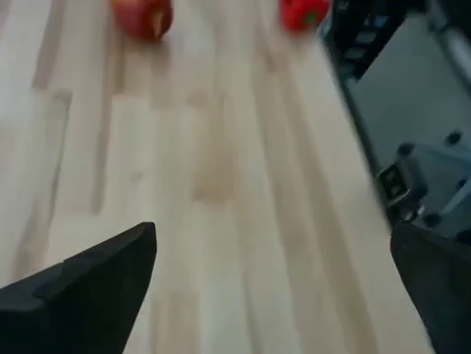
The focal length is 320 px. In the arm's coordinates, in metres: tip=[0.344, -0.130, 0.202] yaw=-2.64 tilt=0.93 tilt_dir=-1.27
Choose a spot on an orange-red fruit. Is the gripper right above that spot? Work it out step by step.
Orange-red fruit: pixel (140, 16)
Spot straight below the gripper: (201, 321)
Offset right in the image ≈ -0.107 m
Offset up in the image ≈ 0.338 m
Image right, in the arm's axes = (cos(yaw), sin(yaw)) = (cos(-2.64), sin(-2.64)) = (-0.877, -0.481)
Image up, in the arm's axes = (-sin(yaw), cos(yaw)) = (0.481, -0.877)
Move = offset right * image right + offset up * image up = -0.107 * (-0.877, -0.481) + 0.338 * (0.481, -0.877) = (0.256, -0.245) m
Goal = tip + move = (0.344, -0.130) + (0.256, -0.245) = (0.600, -0.375) m
Distance to move = sqrt(0.256^2 + (-0.245)^2) = 0.354 m
Lined up (within 0.02 m)? 0.354 >= 0.02, so no
